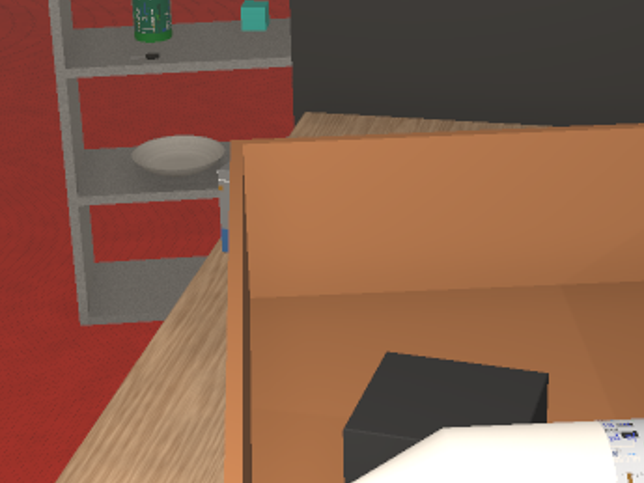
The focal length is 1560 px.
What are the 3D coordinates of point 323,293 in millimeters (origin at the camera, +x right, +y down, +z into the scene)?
(1, 37, 1105)

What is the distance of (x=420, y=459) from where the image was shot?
0.770 meters

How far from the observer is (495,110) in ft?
4.605

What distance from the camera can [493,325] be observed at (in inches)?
41.69

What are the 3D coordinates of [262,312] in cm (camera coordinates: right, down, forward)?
(-4.1, 4.9, 108.4)

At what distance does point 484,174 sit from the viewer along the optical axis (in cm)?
107.2

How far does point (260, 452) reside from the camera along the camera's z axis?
3.037 feet

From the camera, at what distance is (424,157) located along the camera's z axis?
1.064 meters

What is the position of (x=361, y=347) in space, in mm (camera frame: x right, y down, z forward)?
(26, 70, 1036)

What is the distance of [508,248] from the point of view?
1097 millimetres

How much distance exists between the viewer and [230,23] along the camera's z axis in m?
2.641

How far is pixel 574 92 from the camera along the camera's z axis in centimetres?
137.9
